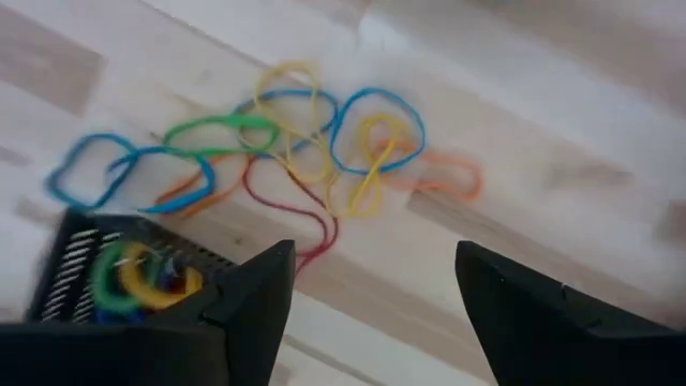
What's the camera depth reading for the spot at pixel (59,280) in cm? Answer: 21.0 centimeters from the camera.
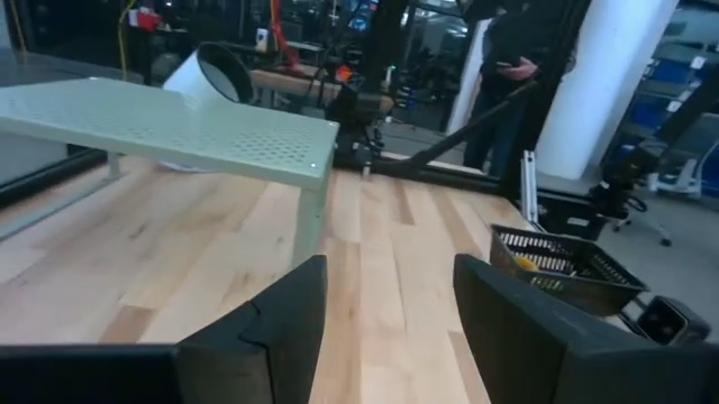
What's the camera depth reading for the spot at pixel (361,257) in cm? Answer: 45.5 centimeters from the camera.
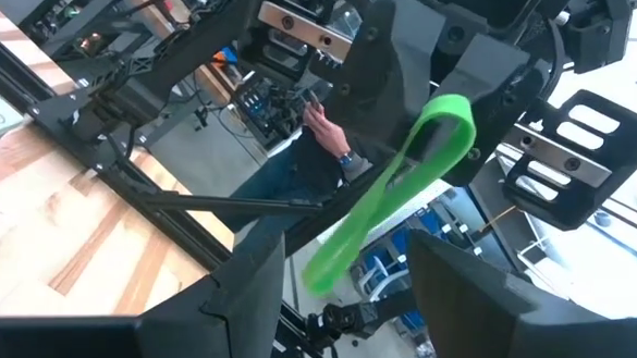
What's the camera depth reading for the spot at pixel (408,102) in cm? Answer: 10.2 centimeters from the camera.
